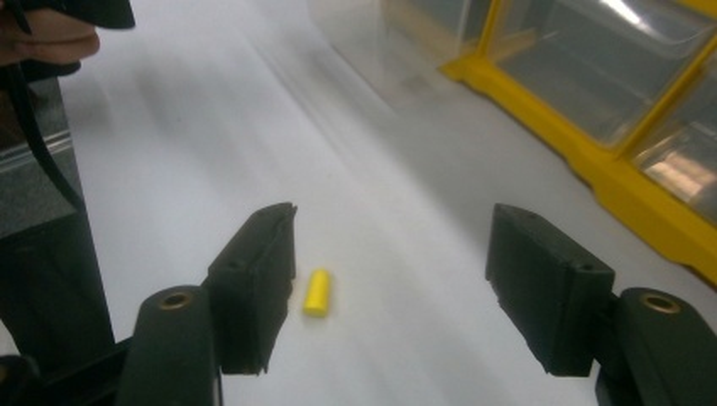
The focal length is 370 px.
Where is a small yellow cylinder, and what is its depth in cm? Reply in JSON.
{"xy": [320, 283], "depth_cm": 19.0}
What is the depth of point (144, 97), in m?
0.288
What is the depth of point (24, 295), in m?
0.263
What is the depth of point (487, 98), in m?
0.289
